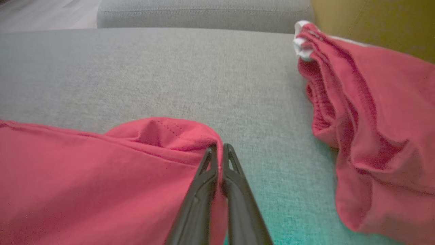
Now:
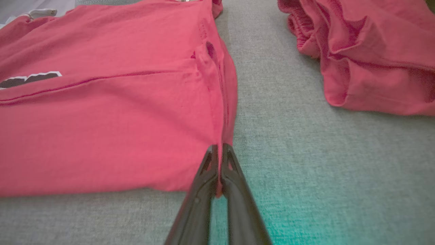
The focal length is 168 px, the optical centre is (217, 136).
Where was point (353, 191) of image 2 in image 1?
out of view
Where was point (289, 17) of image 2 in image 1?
[309, 84]
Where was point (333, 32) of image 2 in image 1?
[359, 139]
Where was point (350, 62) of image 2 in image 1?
[374, 184]
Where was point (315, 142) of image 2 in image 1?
out of view
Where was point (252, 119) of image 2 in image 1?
hidden
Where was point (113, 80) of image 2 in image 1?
[90, 144]
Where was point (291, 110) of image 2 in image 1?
[291, 220]
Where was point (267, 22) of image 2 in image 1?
[283, 81]
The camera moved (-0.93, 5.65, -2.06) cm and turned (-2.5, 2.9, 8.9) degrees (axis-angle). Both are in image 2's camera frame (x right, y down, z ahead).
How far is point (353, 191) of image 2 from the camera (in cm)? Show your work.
Same point in image 1: out of view, so can't triangulate
Depth by eye ≈ 9.6 cm
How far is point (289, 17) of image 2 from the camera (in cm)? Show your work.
Same point in image 1: (309, 84)
Lens distortion: small
Corrected for the turn = (309, 84) rotated by (2.5, -2.9, -8.9) degrees = (290, 64)
Disparity in y = 64 - 17 = 47 px
Pixels from centre = 64 - 136 = -72 px
Depth = (focal length × move down - pixels from centre × move ahead) / disparity = (168 × 5.65 - (-72) × (-2.06)) / 47 = (949.2 - 148.32) / 47 = 800.88 / 47 = 17.0 cm
